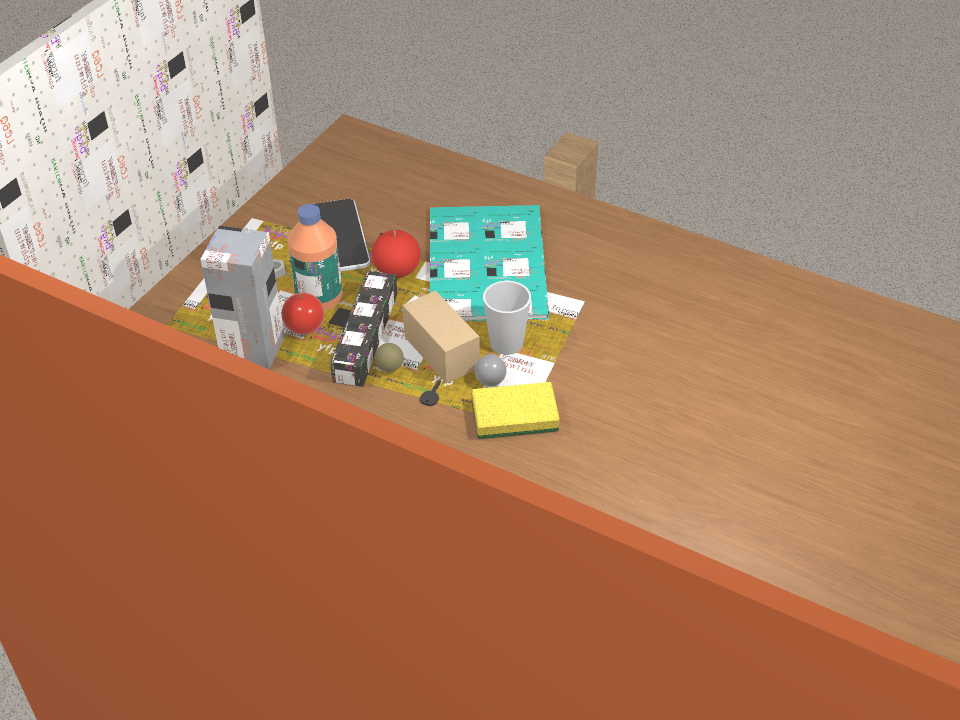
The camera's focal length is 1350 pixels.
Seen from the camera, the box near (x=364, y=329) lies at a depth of 1.85 metres.
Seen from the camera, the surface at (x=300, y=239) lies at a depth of 1.86 metres.
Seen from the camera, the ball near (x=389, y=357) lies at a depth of 1.82 metres.
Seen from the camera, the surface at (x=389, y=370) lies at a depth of 1.83 metres.
